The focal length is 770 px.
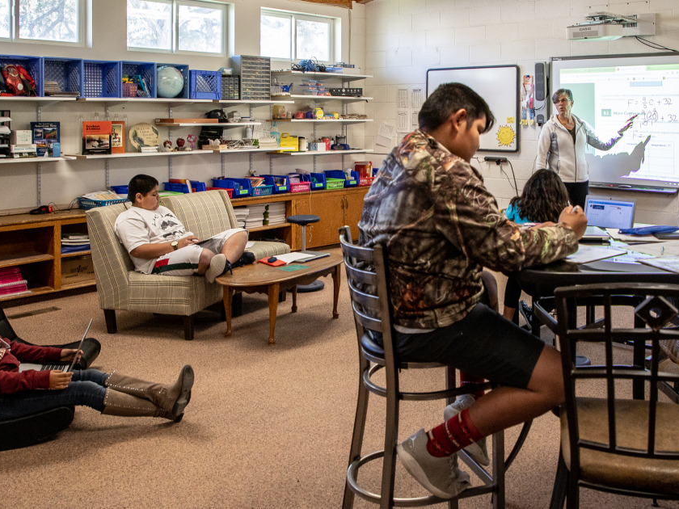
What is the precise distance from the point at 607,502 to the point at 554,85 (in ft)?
15.9

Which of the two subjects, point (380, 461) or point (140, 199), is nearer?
point (380, 461)

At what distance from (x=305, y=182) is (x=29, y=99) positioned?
2625 mm

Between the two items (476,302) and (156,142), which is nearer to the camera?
(476,302)

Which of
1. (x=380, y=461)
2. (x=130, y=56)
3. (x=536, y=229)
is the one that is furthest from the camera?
(x=130, y=56)

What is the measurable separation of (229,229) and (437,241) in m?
3.35

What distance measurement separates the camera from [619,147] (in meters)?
6.40

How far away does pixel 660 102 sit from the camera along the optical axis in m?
6.08

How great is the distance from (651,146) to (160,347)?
13.8 ft

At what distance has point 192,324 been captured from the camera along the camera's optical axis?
4706mm

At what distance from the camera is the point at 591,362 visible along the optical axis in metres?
4.08

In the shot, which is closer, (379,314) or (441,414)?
(379,314)

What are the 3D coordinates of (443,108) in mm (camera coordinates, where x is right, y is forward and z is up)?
(272, 2014, 381)

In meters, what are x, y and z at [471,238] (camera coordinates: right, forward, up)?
(0.32, 1.84, 0.04)

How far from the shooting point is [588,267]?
187 cm

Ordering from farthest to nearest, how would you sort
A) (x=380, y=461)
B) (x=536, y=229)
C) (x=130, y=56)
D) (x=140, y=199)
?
(x=130, y=56) → (x=140, y=199) → (x=380, y=461) → (x=536, y=229)

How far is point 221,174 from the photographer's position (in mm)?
7241

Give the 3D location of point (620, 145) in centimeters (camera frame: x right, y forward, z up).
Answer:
(235, 639, 92)

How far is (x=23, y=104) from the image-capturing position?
5.78m

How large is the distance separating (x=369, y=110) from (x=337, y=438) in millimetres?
5593

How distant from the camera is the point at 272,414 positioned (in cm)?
348

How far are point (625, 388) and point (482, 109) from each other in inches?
85.1

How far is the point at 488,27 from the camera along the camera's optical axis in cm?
721
